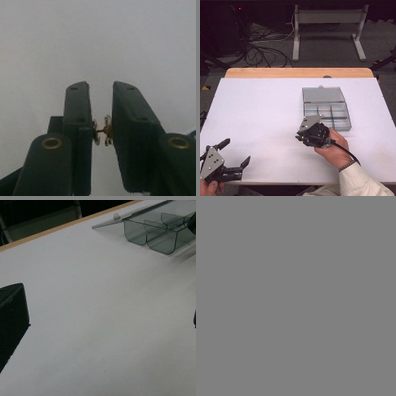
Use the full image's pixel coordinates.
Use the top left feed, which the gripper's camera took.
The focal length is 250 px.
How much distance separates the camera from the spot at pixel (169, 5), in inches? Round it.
9 inches
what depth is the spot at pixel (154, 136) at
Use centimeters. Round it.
7 centimeters
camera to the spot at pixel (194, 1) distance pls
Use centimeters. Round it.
23 centimeters
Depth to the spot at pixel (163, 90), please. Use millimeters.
192 millimeters
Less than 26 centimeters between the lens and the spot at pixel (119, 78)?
yes
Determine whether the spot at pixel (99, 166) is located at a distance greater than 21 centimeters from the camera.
no
